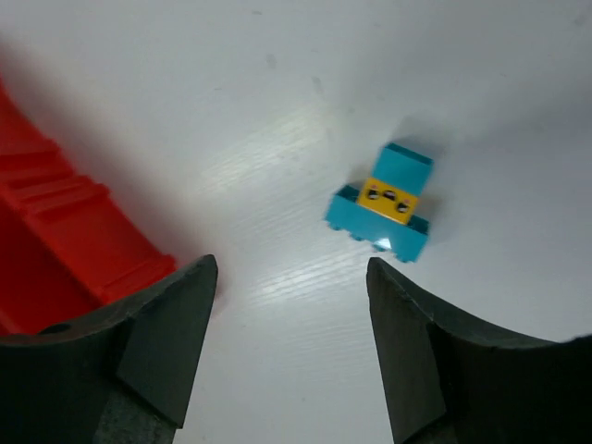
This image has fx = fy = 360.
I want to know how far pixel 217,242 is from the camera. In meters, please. 0.310 metres
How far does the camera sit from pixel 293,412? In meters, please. 0.334 metres
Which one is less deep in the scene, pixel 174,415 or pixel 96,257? pixel 174,415
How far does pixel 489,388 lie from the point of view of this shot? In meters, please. 0.053 metres
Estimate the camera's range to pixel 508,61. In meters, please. 0.206 metres
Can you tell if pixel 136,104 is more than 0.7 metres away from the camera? no
